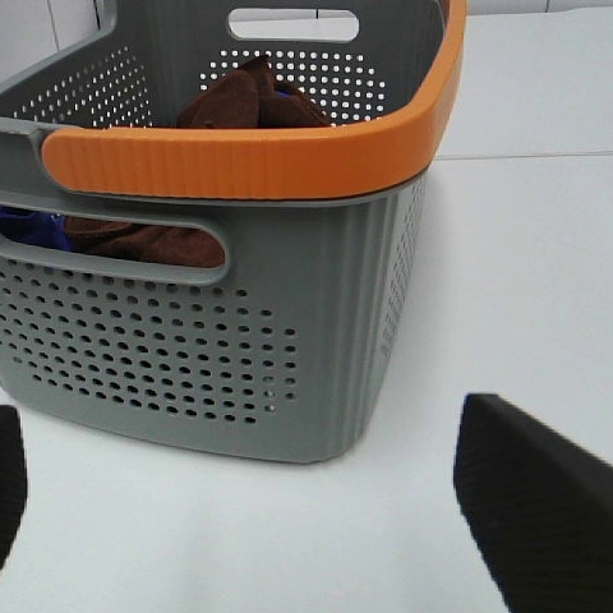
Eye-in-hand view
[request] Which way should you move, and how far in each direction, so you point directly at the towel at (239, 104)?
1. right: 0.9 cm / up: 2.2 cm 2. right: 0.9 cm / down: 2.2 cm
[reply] 1. right: 0.9 cm / up: 2.2 cm
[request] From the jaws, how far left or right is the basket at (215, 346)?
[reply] Left: 0.8 cm
